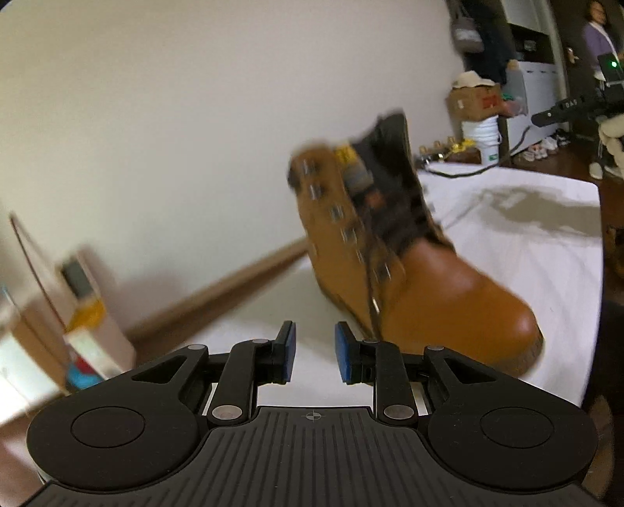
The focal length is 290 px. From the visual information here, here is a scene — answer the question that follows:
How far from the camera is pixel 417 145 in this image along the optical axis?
76.54 inches

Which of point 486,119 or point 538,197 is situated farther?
point 486,119

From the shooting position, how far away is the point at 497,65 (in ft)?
5.559

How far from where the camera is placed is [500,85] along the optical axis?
1.797 metres

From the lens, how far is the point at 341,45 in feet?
4.721

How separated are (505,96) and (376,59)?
4.295 feet

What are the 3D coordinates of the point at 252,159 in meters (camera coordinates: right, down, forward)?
(-0.335, -0.538, 1.515)

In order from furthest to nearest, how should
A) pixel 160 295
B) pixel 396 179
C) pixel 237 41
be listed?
1. pixel 160 295
2. pixel 237 41
3. pixel 396 179

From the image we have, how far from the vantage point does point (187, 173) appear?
1.383m

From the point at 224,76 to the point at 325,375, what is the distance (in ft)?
5.004

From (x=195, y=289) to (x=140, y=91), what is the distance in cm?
116.5

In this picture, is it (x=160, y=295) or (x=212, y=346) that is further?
(x=160, y=295)

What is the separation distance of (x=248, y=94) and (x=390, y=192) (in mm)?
1416

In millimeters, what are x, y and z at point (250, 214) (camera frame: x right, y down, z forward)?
(-361, -246, 1628)

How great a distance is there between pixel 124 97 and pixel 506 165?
2785 millimetres

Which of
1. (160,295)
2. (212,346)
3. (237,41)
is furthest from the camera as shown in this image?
(160,295)

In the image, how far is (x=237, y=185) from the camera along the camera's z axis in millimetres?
1529

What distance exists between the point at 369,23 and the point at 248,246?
65.39 inches

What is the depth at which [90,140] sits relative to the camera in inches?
41.76

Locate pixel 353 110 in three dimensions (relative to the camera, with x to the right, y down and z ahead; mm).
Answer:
(248, -917, 1651)

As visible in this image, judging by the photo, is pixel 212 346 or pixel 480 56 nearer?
pixel 212 346

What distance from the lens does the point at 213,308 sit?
5.341 feet

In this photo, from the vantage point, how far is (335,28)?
1.375 meters
